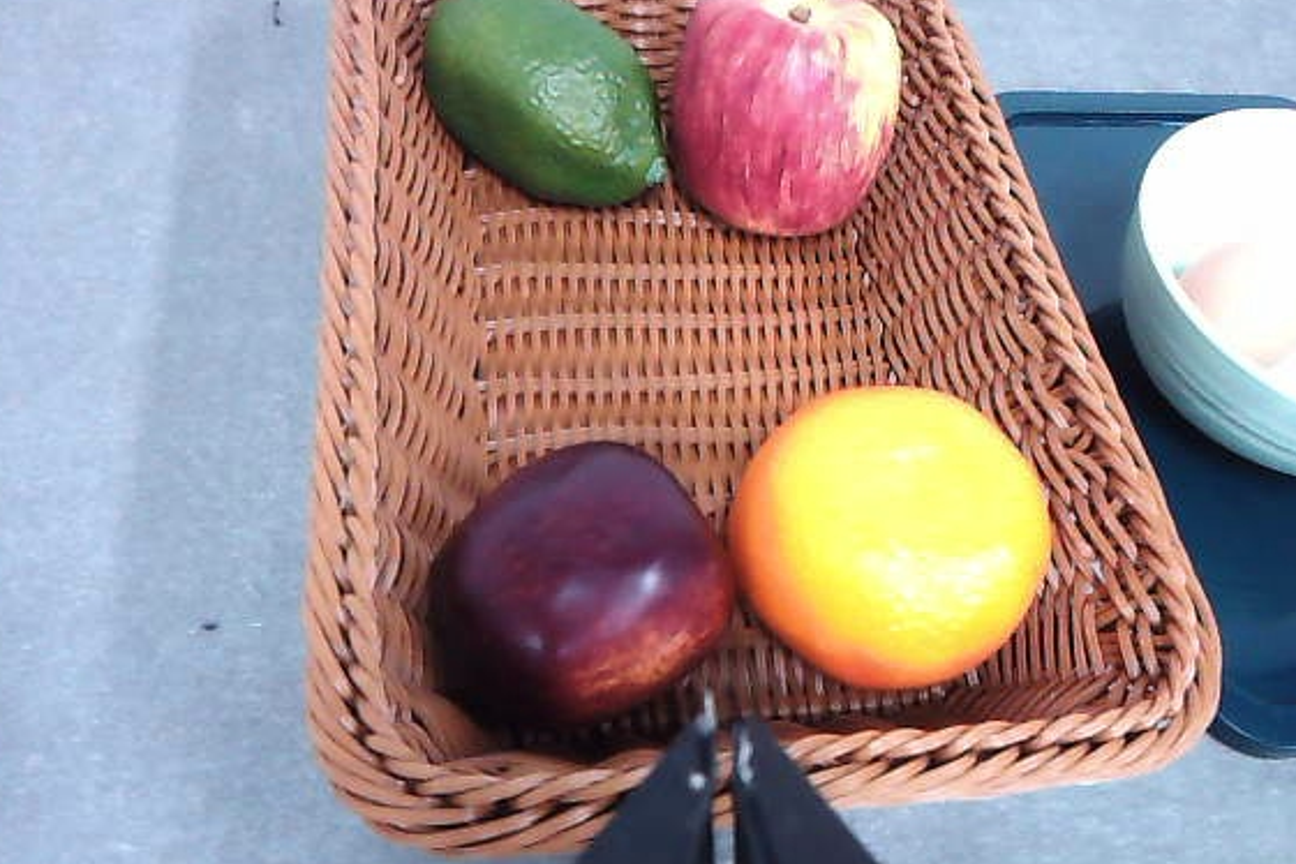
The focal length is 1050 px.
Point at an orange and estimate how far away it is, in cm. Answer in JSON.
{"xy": [892, 534], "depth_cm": 23.3}
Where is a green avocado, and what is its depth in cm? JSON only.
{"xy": [537, 86], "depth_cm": 31.0}
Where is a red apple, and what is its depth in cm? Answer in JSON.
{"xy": [788, 72], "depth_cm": 30.0}
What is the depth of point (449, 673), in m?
0.23
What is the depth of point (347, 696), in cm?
20.0
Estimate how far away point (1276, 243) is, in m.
0.38
